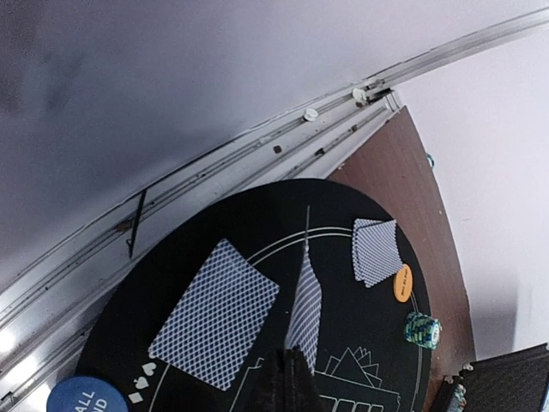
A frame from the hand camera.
how far apart the point at column 154, row 360 and the point at column 134, row 362
I need it in centimeters. Reply in plain English. Answer: The distance of the point at column 154, row 360 from the point at column 134, row 362 is about 1.3 cm.
Roughly how far is the point at column 302, row 213 from the point at column 449, row 340 in the actual scene? I need it in centimeters. Reply in plain English. Answer: The point at column 302, row 213 and the point at column 449, row 340 are 46.0 cm apart.
distance from camera to the point at column 76, row 226? I need it in centimeters. Reply in plain English. Answer: The camera's distance to the point at column 76, row 226 comes out to 16.3 cm.
Give me the range from the camera to the point at column 449, row 340. I need it in centimeters. Reply in plain English. Answer: The point at column 449, row 340 has a depth from the camera of 46.7 cm.
Where along the depth axis is the point at column 134, row 362, counting from the camera? I need it in centimeters. Reply in plain English. Answer: The photo places the point at column 134, row 362 at a depth of 13.6 cm.
checking depth order, the point at column 154, row 360 or the point at column 302, row 213 nearer the camera? Reply in plain English. Answer: Weighing the point at column 154, row 360 against the point at column 302, row 213 for camera distance, the nearer is the point at column 154, row 360.
Taking depth into account, what's the distance between the point at column 135, row 344 and the point at column 62, row 397? I need it in centimeters. Reply in plain English. Answer: Taking depth into account, the point at column 135, row 344 and the point at column 62, row 397 are 5.5 cm apart.
Guess how far the point at column 62, row 397 is from the lens. I need it in centimeters. Reply in plain English. Answer: From the viewpoint of this photo, the point at column 62, row 397 is 10.0 cm away.
